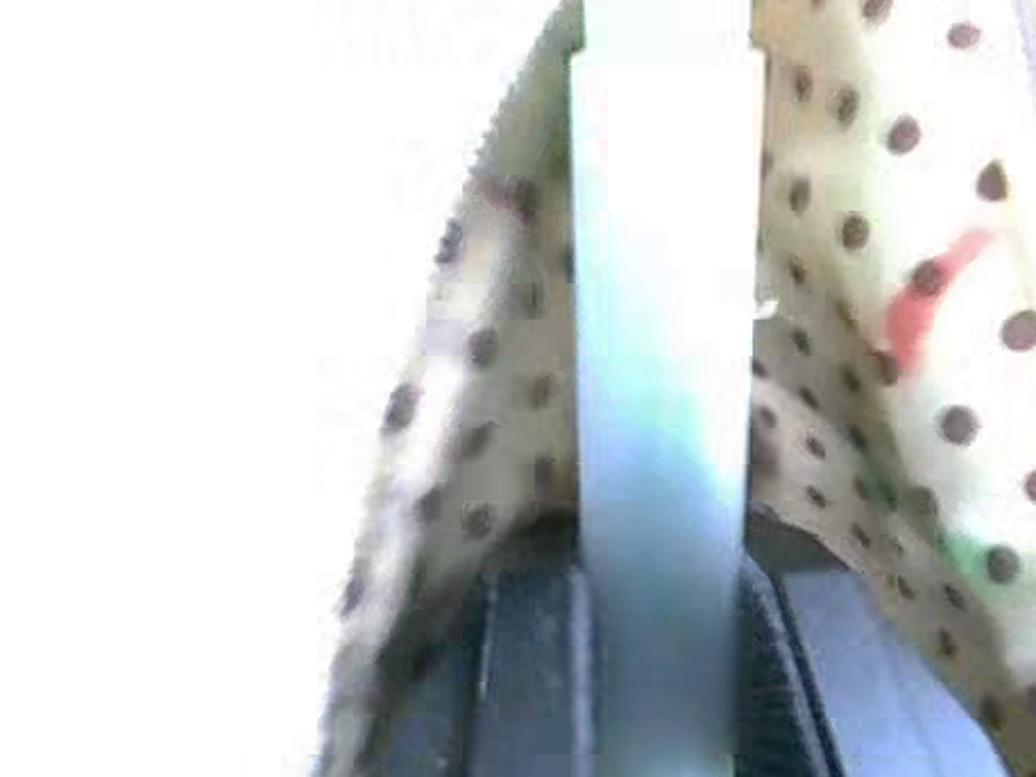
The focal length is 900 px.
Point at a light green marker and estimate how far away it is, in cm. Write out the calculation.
Location: (663, 374)
Edges: (579, 482), (746, 482)
Apparent size = 746 - 579 = 167 px
True size ≈ 1.5 cm
Depth = focal length · true size / apparent size = 900 · 1.5 / 167 = 8.1 cm
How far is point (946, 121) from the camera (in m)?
0.075
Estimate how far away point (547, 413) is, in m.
0.086
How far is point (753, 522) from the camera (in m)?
0.085
